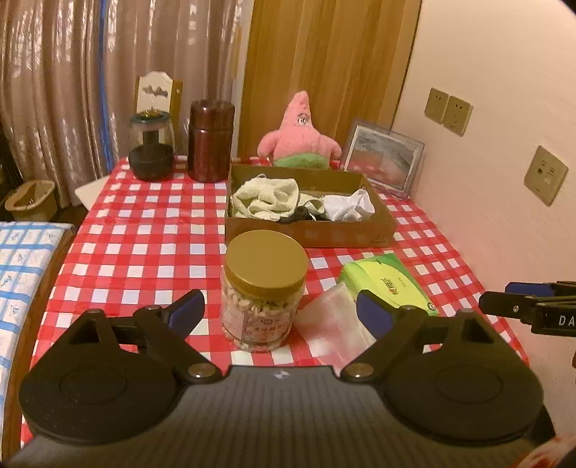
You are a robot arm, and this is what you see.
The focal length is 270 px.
> What's the camera's distance to the cream cloth located at (266, 196)?
(a) 48.6 centimeters (b) 160.5 centimeters (c) 88.3 centimeters
(a)
> camera to the brown cardboard box located at (313, 235) distance pls
(a) 100.6 centimeters (b) 24.1 centimeters (c) 49.2 centimeters
(c)
> Using depth, how far is the cream cloth located at (266, 196) from the white cloth located at (349, 207)?
(a) 15.5 centimeters (b) 2.2 centimeters (c) 8.0 centimeters (d) 4.2 centimeters
(a)
